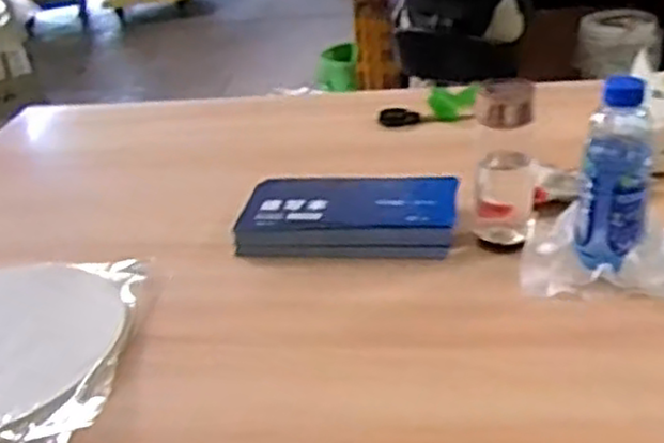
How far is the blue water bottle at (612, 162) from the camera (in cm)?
81.3
